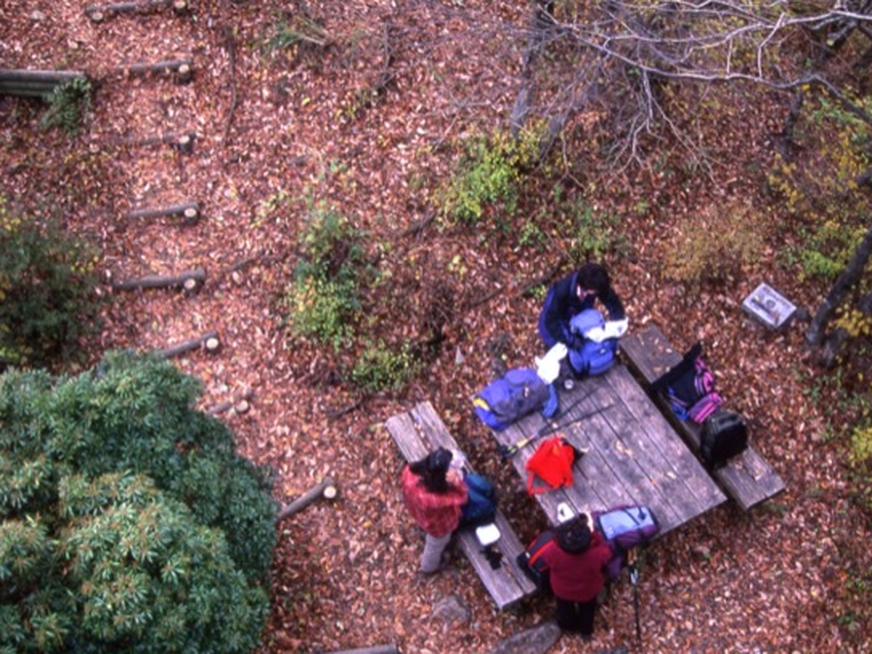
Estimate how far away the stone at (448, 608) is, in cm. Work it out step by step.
Endpoints: (431, 611), (470, 611)
Real size ≈ 34.4 cm
Size in the image = 470 − 431 = 39 px
Focal length ≈ 860 px
Distance from the camera = focal length × real size ÷ size in the image = 860 × 34.4 ÷ 39 = 758.6 cm
